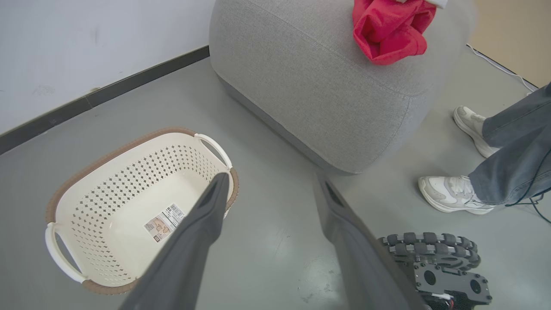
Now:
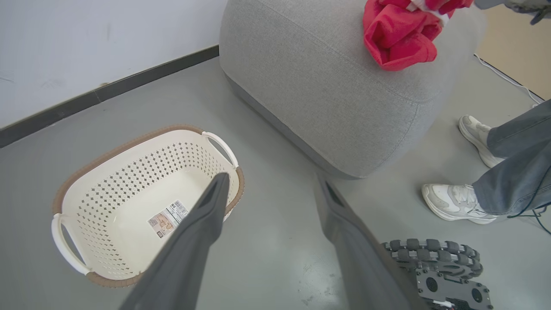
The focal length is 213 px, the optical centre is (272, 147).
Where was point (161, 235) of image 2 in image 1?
[158, 239]
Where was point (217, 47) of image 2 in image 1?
[207, 48]
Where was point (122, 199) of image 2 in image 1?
[117, 204]
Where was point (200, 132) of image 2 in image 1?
[193, 134]
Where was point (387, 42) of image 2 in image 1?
[377, 36]
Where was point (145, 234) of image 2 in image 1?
[141, 238]
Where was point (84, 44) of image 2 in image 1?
[72, 49]
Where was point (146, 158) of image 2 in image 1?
[139, 163]
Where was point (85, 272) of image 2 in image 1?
[81, 280]
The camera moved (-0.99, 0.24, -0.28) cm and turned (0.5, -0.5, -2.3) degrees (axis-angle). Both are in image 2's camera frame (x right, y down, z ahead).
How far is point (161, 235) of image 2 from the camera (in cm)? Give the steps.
Same point in image 1: (158, 239)
Lens distortion: small
With the camera's turn undone = (158, 239) rotated by (-0.5, 0.5, 2.3) degrees = (156, 236)
Disparity in x = 156 - 161 = -5 px, too small to triangulate
Depth by eye ≈ 46.4 cm
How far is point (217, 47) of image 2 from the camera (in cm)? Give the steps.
Same point in image 1: (207, 48)
Lens distortion: small
With the camera's turn undone = (207, 48) rotated by (-0.5, 0.5, 2.3) degrees = (213, 48)
Disparity in x = 213 - 217 = -4 px, too small to triangulate
Depth by eye ≈ 84.8 cm
